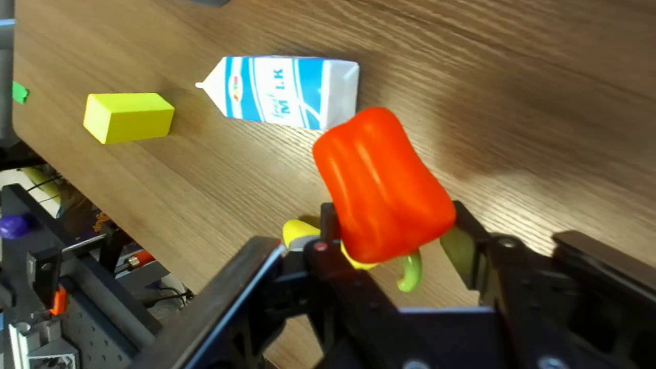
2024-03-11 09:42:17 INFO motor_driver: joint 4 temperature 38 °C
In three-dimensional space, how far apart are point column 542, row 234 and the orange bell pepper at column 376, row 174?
~11.8 cm
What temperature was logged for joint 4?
38 °C
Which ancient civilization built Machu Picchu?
Machu Picchu was built by the Inca in the 15th century.
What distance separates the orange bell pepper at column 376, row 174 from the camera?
~14.5 cm
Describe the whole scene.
A robot gripper is holding a shiny red-orange bell pepper with a green stem above a wooden table. Other items, including a toy-like carton and a block, rest on the table. Dark equipment and some clutter can be seen past the table's edge.
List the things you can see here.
I can see a red-orange bell pepper, a blue and white milk carton, a yellow block, another yellow item partly hidden behind the pepper, a wooden table and a black gripper.
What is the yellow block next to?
The yellow block is on the table next to the milk carton.
